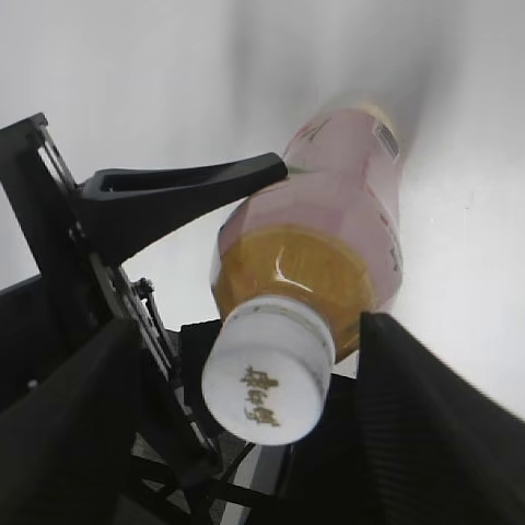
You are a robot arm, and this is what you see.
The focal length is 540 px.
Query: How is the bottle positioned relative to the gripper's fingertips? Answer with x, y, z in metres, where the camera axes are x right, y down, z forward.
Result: (0.017, -0.022, 0.040)
